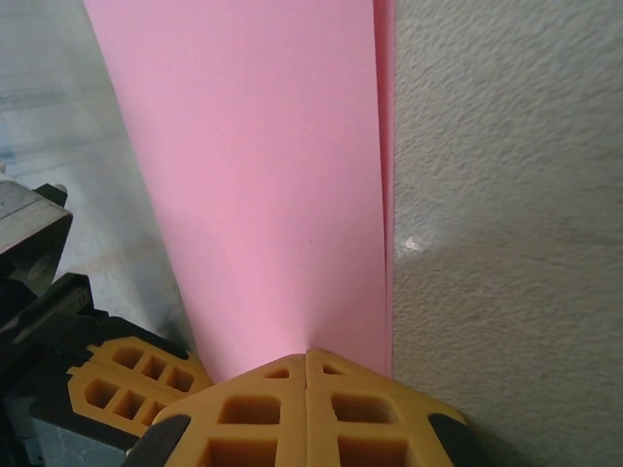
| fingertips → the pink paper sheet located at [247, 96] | 6.4 cm. |
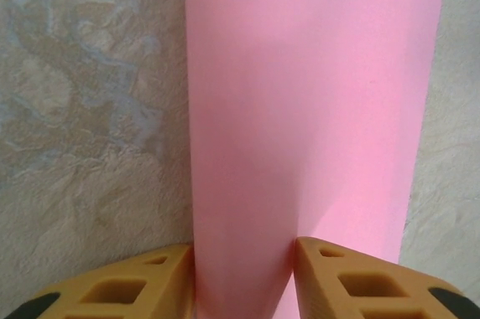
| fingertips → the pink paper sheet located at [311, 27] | 6.5 cm. |
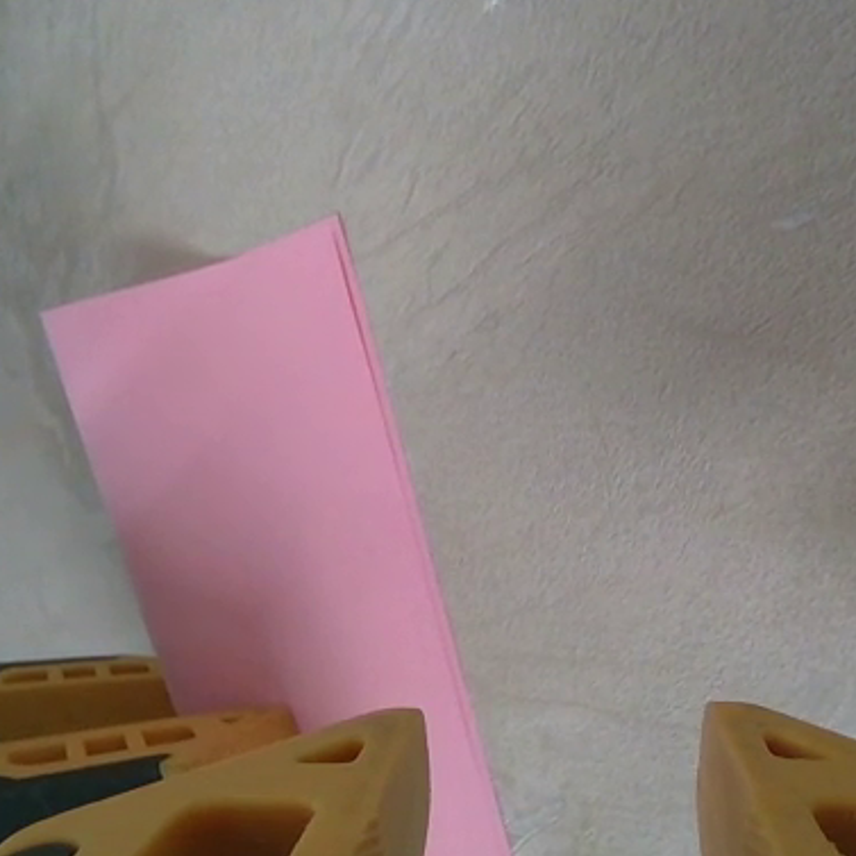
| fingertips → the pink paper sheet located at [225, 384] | 13.5 cm. |
